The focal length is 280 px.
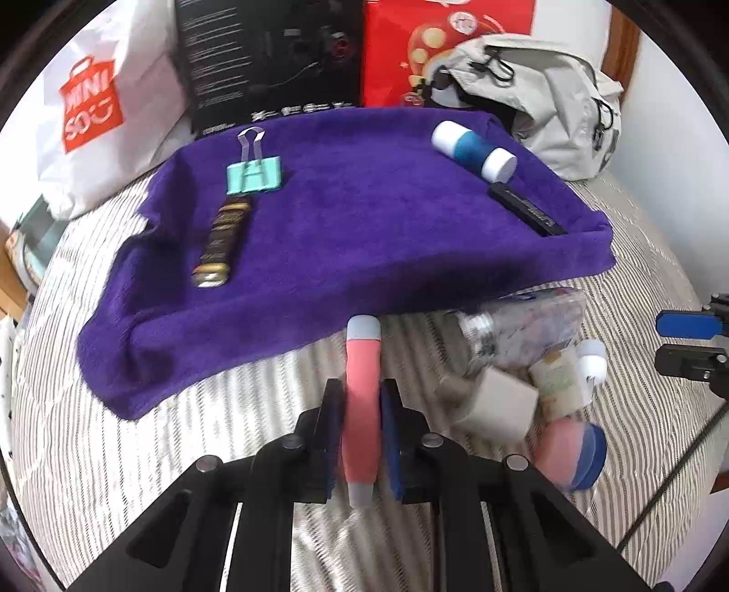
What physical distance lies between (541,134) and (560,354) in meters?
0.282

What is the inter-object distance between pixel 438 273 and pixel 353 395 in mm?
66

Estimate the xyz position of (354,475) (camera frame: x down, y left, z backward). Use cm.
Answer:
(6.5, 0.2, -10.2)

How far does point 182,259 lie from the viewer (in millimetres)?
157

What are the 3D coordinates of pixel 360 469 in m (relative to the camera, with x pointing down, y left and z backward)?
(0.063, 0.000, -0.103)

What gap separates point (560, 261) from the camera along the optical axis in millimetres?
144

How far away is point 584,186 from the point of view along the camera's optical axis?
25.6 cm

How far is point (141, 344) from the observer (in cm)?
9.7

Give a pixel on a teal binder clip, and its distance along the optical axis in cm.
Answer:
(254,176), 18.8 cm

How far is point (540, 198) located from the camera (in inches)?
8.00

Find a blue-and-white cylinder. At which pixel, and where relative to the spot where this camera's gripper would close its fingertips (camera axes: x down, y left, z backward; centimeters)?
(472, 149), offset (-18.0, -9.8, -6.8)

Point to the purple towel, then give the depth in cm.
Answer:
(365,219), 17.9 cm

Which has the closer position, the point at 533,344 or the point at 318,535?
the point at 318,535

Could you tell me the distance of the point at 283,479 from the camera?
0.063 metres

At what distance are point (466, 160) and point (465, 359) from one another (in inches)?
7.50

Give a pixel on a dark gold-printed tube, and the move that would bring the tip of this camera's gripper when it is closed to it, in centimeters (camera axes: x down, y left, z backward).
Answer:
(222, 244), offset (-7.9, 8.5, -2.4)

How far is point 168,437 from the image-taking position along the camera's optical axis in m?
0.110

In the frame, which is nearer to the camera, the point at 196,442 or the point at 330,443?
the point at 330,443

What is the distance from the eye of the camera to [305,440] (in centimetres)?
8.0

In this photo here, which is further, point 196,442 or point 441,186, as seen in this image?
point 441,186

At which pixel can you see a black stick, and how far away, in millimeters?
(529,211), 183 millimeters

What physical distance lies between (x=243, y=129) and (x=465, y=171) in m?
0.211
